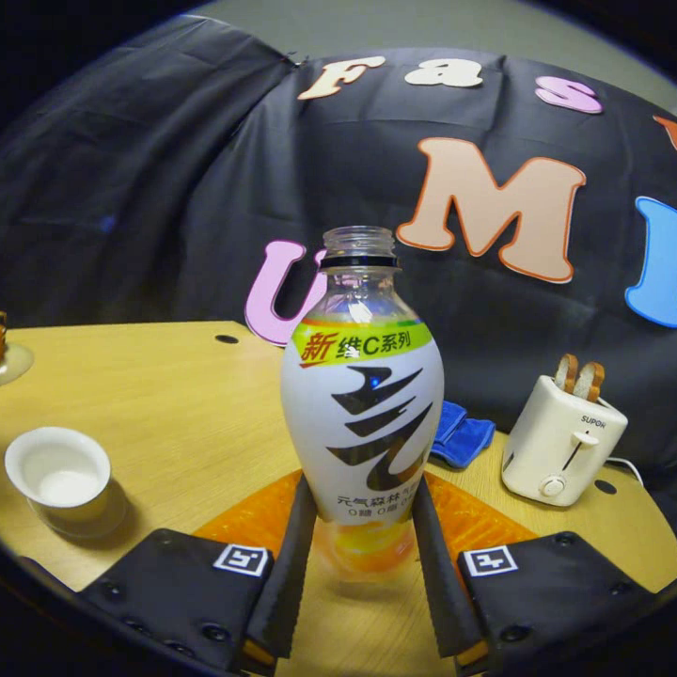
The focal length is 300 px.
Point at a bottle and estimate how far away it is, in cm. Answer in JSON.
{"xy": [361, 379], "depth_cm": 8.3}
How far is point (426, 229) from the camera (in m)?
0.602
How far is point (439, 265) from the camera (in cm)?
61.2
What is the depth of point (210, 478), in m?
0.239
